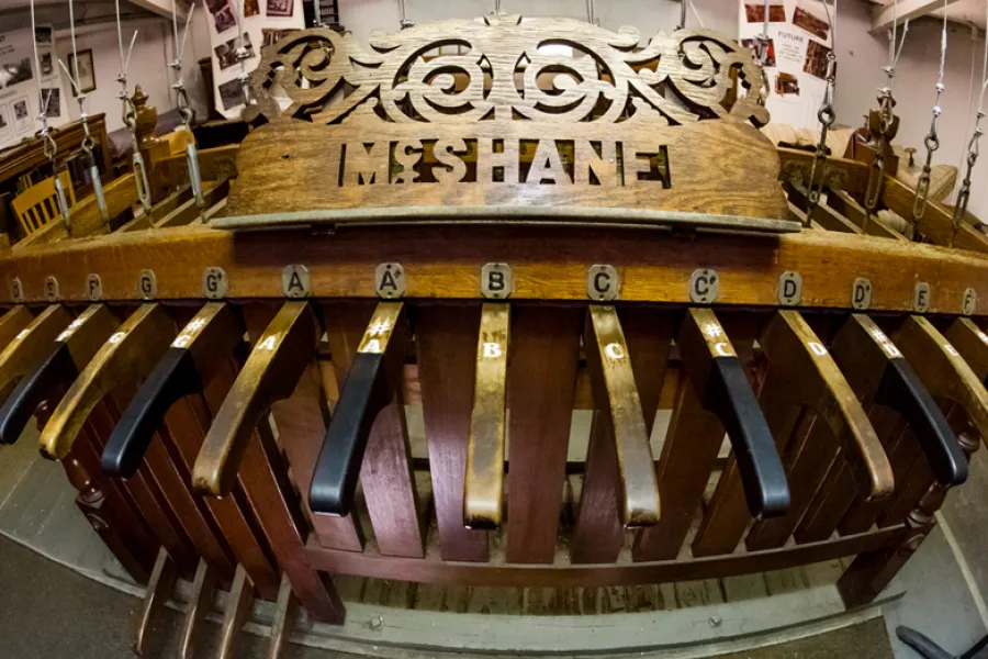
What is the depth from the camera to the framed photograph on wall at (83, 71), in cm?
290.0
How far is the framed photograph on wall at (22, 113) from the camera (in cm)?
245.9
